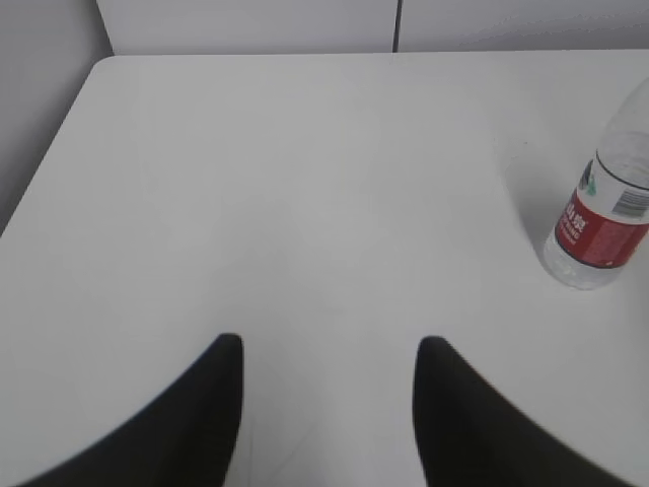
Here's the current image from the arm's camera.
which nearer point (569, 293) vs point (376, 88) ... point (569, 293)
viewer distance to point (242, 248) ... 459 mm
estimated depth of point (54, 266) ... 446 mm
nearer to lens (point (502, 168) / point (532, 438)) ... point (532, 438)
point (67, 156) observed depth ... 552 mm
